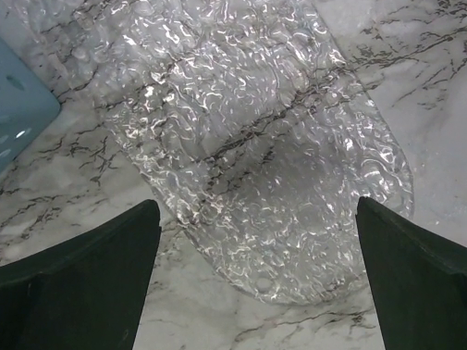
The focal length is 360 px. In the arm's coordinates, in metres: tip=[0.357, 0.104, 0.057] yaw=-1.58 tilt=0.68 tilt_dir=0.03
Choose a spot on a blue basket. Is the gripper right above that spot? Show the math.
Blue basket: pixel (15, 106)
Going straight down, the gripper lands at: (263, 183)
Gap right in the picture ≈ -0.097 m
Gap up in the picture ≈ 0.043 m
Picture right, in the arm's axes = (cos(yaw), sin(yaw)) = (cos(-1.58), sin(-1.58)) = (-0.009, -1.000)
Picture up, in the arm's axes = (-sin(yaw), cos(yaw)) = (1.000, -0.009)
Move = gap right * picture right + gap up * picture up = -0.097 * (-0.009, -1.000) + 0.043 * (1.000, -0.009) = (0.044, 0.097) m
Target = tip + move = (0.357, 0.104) + (0.044, 0.097) = (0.401, 0.201) m
Length of the move = sqrt(0.044^2 + 0.097^2) = 0.107 m
Lined up (within 0.02 m)? 0.107 >= 0.02, so no
